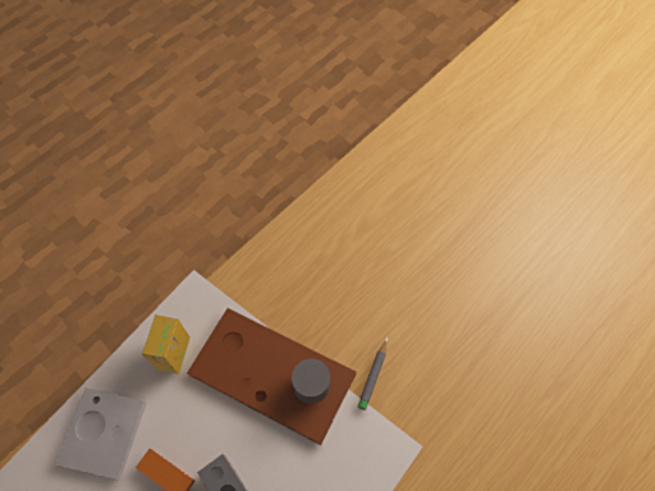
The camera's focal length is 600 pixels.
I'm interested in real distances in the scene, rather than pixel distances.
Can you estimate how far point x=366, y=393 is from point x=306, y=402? About 84 mm
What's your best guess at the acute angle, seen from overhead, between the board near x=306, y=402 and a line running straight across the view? About 27°
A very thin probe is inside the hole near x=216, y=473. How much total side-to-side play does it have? About 18 mm
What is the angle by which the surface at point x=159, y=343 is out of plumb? About 90°
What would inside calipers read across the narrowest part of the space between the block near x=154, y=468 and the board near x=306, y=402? About 107 mm
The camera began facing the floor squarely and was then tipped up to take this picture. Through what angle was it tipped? About 27°
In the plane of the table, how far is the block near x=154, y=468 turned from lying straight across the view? About 32°
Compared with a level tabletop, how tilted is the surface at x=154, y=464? About 0°
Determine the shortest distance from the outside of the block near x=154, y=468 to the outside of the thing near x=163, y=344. About 105 mm
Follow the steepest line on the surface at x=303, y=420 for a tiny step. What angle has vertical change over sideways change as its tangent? About 0°
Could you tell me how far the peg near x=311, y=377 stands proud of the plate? About 42 mm
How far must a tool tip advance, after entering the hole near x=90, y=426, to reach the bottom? About 8 mm
